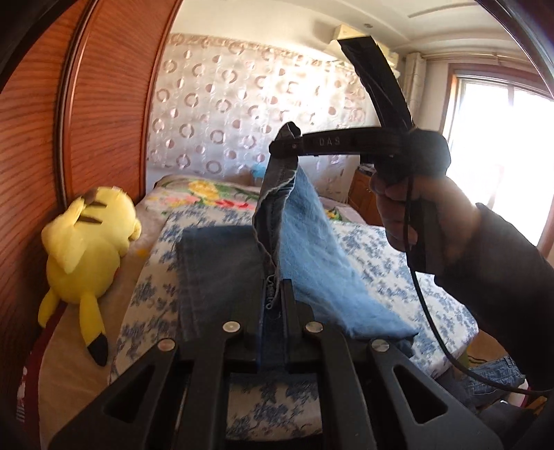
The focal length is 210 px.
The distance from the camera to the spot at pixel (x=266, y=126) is 194.3 centimeters.
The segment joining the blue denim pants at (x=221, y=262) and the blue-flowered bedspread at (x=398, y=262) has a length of 43.7 centimeters.
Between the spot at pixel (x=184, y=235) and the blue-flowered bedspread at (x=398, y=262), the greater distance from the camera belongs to the blue-flowered bedspread at (x=398, y=262).
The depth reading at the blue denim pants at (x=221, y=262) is 26.2 centimeters.
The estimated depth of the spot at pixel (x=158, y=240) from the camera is 34.9 centimeters.
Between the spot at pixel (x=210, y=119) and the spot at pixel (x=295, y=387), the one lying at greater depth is the spot at pixel (x=210, y=119).
